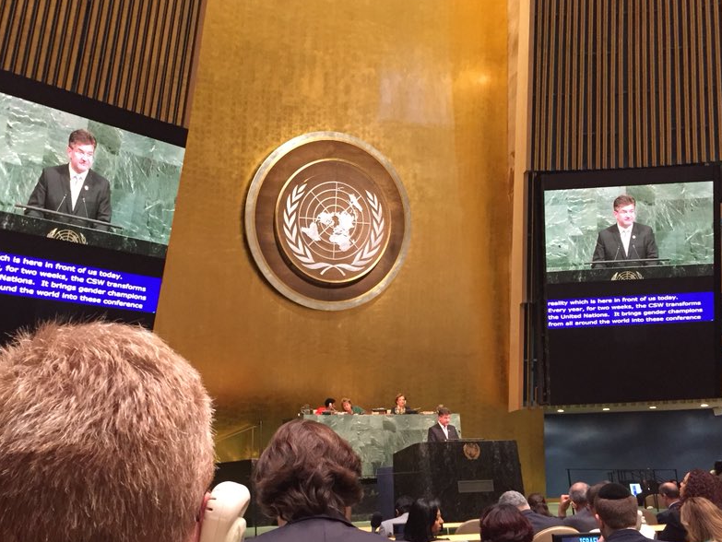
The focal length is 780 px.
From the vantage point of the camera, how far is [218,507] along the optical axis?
2.62 feet

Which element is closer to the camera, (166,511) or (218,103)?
(166,511)

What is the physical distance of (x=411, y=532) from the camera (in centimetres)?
361

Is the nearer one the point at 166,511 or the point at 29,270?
the point at 166,511

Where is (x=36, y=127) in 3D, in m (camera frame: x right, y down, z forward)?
(-3.57, -1.57, 8.49)

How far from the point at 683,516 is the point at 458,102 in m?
9.78

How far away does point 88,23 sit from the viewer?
9502 mm

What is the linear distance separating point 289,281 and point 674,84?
6.61m

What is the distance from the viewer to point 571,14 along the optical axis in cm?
1257

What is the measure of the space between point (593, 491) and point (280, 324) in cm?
780

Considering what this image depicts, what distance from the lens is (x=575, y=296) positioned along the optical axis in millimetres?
11316

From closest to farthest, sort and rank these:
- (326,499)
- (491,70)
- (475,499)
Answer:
(326,499), (475,499), (491,70)

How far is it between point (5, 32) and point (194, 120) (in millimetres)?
2710

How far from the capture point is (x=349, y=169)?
11760 millimetres

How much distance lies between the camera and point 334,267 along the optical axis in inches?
453

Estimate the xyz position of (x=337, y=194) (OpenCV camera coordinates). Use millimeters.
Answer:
(-360, -1129, 11607)

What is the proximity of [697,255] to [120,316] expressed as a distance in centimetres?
797

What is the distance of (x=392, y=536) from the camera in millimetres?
5100

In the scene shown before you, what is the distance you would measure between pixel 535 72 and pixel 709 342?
16.1 ft

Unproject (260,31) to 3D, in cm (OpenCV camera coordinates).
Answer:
(-146, -347, 1137)

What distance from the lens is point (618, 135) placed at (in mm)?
12145

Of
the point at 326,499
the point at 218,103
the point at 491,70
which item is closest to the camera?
the point at 326,499
